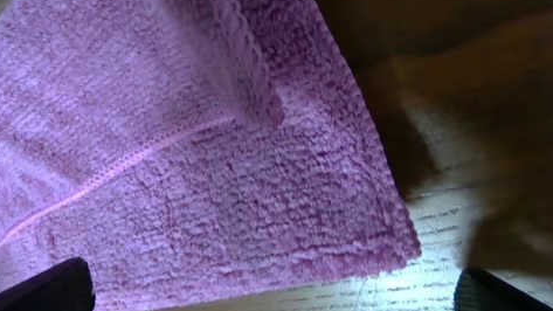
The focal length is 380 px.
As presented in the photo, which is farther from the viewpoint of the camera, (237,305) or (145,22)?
(237,305)

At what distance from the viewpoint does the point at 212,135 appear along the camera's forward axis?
0.395 ft

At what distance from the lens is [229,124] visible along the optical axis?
0.116 metres

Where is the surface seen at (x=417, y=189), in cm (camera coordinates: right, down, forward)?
(3.8, 0.9, 10.2)

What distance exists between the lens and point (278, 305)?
137 millimetres

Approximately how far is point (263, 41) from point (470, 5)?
0.050 metres

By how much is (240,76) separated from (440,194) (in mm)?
62

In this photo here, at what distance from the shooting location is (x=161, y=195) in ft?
0.448

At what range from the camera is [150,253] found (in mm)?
145

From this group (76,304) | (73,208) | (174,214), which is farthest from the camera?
(73,208)

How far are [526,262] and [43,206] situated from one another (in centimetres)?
18.4

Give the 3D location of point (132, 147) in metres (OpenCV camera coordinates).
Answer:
(-0.052, -0.003, 0.137)

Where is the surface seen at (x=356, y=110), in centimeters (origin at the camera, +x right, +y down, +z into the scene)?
(2.0, -1.2, 9.7)

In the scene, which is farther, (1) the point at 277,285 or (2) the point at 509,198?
(1) the point at 277,285

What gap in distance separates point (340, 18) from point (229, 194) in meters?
0.063

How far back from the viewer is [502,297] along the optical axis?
7.6cm

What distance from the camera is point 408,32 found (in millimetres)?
92

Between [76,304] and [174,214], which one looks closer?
[76,304]

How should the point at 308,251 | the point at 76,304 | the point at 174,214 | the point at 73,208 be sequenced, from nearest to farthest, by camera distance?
the point at 76,304
the point at 308,251
the point at 174,214
the point at 73,208

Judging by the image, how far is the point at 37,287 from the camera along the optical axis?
7.6cm

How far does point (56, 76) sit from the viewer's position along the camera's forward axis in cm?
14.0

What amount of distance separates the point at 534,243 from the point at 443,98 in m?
0.042
